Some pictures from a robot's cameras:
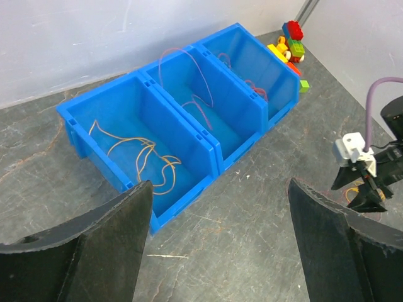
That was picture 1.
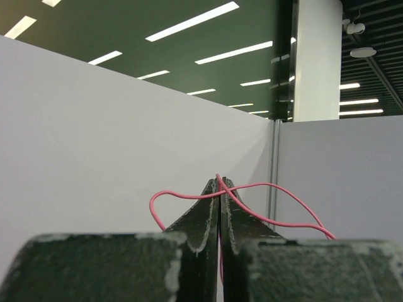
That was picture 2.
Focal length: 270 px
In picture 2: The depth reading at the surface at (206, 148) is thirty-one inches.
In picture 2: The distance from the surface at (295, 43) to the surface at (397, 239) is forty-seven inches.
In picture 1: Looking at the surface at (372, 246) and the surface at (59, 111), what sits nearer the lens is the surface at (372, 246).
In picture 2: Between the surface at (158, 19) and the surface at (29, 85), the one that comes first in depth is the surface at (29, 85).
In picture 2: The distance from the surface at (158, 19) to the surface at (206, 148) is twenty-three inches.
